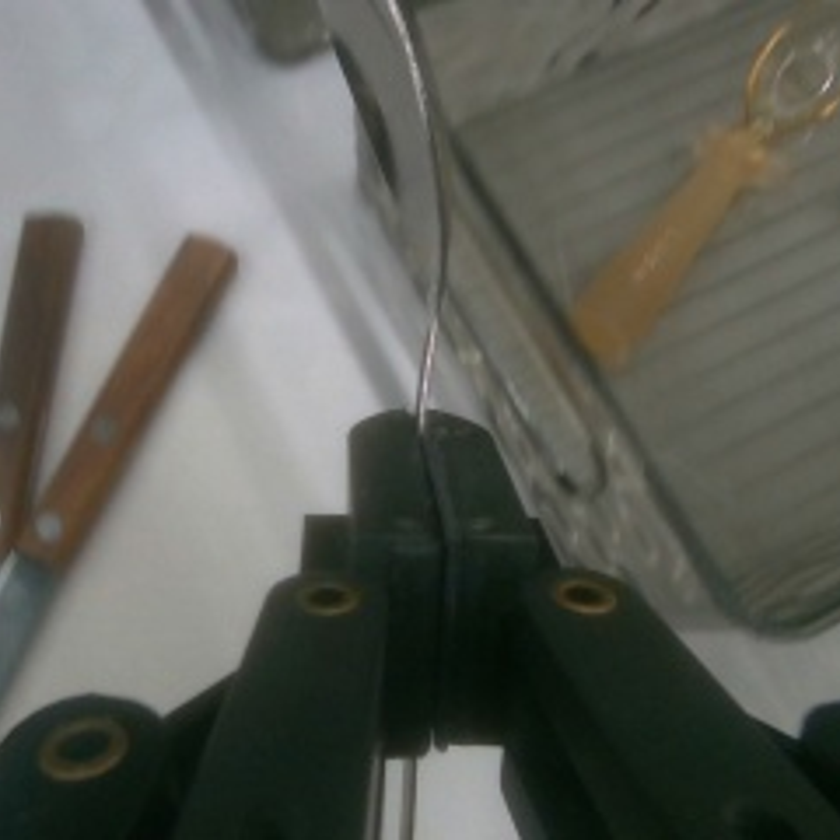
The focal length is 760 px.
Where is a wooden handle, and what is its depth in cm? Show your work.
Pixel: (173, 320)
Edges: (39, 561), (215, 243)
Apparent size = √((215 - 39)² + (561 - 243)²) = 363 px
Physical size ≈ 9.6 cm
Distance from the camera = focal length × physical size / apparent size = 760 × 9.6 / 363 = 20.1 cm
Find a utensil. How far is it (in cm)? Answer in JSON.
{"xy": [813, 61], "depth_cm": 23.2}
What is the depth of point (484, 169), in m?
0.225
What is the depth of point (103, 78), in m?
0.239
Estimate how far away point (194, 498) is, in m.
0.201
